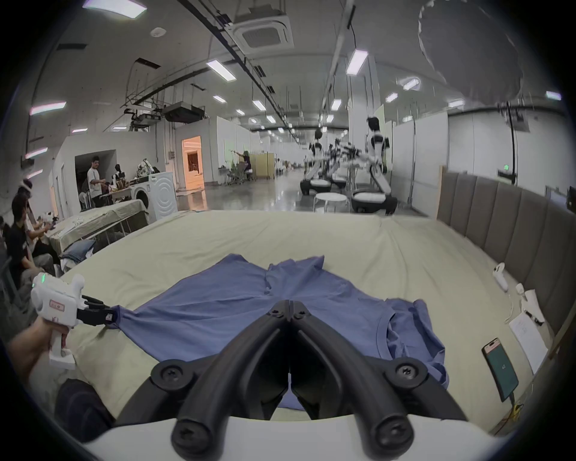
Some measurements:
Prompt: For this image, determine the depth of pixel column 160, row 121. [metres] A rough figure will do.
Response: about 5.2 metres

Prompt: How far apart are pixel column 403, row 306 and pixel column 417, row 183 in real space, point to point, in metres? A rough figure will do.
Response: about 3.3 metres

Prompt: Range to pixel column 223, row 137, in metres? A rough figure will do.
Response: about 6.7 metres

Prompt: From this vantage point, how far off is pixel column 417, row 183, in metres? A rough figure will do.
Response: about 2.6 metres

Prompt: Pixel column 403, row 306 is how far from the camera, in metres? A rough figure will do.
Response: about 0.3 metres

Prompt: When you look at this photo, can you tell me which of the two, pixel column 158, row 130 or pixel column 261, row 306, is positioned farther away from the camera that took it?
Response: pixel column 158, row 130

